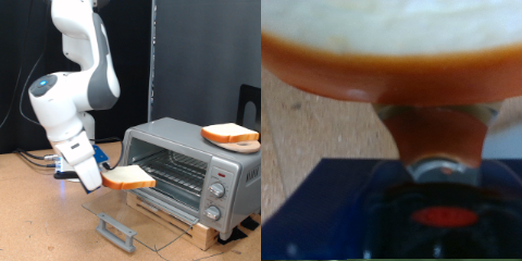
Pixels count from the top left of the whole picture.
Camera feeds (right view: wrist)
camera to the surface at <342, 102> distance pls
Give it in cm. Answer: 24.1 cm
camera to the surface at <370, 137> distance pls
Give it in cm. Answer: 23.4 cm
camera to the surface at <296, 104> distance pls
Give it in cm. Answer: 24.5 cm
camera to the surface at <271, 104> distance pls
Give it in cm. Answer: 24.7 cm
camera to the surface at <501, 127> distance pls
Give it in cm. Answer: 22.3 cm
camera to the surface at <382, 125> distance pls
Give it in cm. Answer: 23.4 cm
